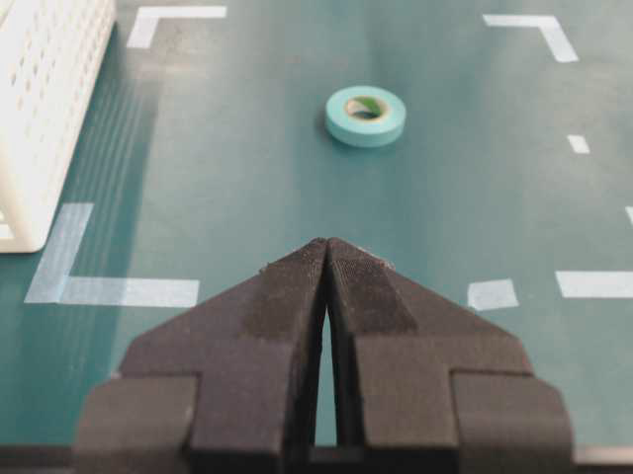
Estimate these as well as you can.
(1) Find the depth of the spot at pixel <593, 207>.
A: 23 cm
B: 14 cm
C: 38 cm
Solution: C: 38 cm
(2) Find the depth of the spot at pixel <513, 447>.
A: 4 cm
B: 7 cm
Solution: B: 7 cm
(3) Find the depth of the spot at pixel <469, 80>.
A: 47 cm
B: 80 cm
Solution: A: 47 cm
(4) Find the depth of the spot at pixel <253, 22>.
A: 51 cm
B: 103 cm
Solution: A: 51 cm
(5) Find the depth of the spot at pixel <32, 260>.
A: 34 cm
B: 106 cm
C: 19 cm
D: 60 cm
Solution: A: 34 cm
